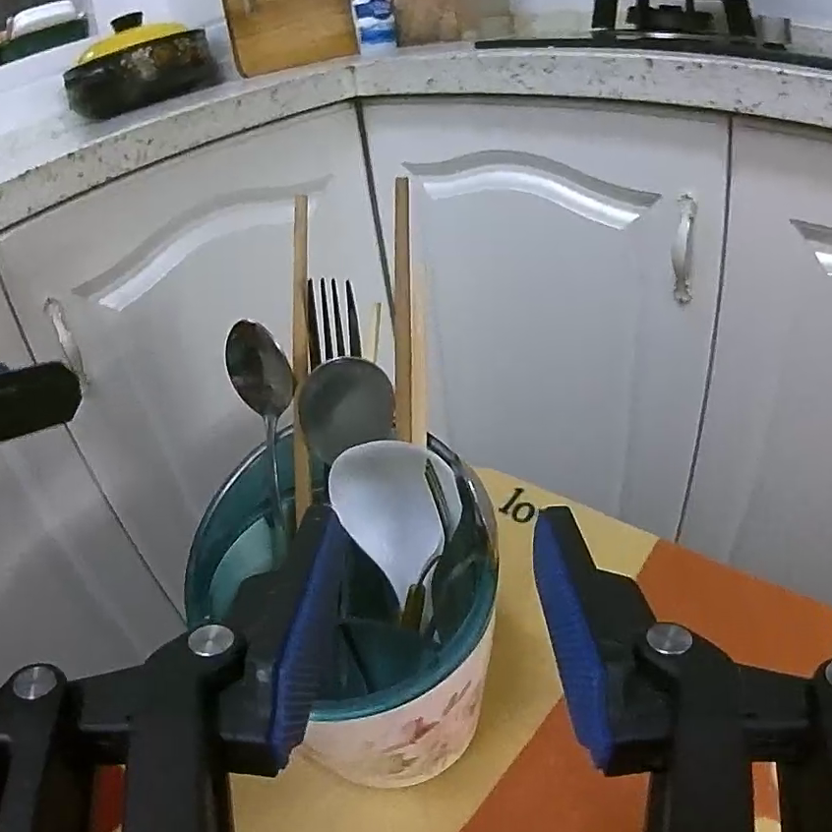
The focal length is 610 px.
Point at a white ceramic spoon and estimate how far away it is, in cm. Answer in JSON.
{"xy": [388, 509], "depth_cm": 24.1}
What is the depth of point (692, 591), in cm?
31.4
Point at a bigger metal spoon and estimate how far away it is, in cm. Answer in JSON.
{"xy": [346, 401], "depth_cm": 24.0}
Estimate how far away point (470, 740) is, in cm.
25.6
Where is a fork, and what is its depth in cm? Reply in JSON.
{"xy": [331, 318], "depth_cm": 24.4}
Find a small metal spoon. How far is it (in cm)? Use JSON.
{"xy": [258, 367], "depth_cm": 23.8}
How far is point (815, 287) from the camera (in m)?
0.456
